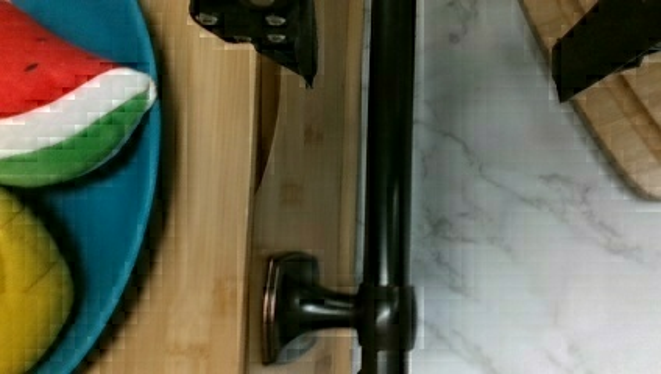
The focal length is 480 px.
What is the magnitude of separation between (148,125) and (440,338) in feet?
0.668

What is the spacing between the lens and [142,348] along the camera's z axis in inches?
8.22

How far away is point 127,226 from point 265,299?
66mm

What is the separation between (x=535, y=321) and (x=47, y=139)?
254 millimetres

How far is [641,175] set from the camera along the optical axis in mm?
242

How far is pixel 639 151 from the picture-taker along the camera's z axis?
24.3 centimetres

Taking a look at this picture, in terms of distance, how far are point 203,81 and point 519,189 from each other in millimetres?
185

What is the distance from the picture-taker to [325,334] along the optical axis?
27.0 cm

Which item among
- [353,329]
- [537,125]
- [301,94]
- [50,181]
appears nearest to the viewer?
[50,181]

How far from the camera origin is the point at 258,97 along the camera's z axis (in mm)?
206

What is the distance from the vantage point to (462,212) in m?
0.292

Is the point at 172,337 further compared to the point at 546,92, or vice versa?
the point at 546,92

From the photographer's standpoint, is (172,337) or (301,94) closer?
(172,337)

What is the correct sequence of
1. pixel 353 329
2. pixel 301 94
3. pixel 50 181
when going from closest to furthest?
pixel 50 181
pixel 353 329
pixel 301 94

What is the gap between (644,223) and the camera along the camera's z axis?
253mm

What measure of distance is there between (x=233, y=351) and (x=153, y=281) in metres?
0.049

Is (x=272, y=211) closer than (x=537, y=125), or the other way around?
(x=272, y=211)

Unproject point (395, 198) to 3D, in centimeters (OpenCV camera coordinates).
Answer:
(2.6, 0.8, 21.7)

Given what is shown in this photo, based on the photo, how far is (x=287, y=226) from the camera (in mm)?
235

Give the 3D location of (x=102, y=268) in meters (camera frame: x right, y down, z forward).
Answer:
(-0.102, 0.038, 0.209)

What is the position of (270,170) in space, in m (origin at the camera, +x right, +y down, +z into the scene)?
(-0.031, -0.005, 0.222)

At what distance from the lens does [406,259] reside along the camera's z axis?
0.216m

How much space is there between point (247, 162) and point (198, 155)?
2.5 cm
